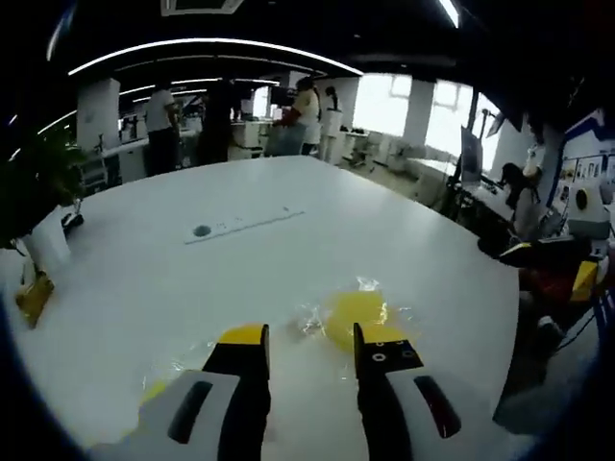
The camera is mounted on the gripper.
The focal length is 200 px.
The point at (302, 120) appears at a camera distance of 196.1cm.
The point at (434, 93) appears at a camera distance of 328.6cm.
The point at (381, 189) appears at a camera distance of 76.8cm.
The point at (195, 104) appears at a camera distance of 426.2cm.
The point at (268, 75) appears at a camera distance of 525.7cm.
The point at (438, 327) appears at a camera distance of 24.6cm.
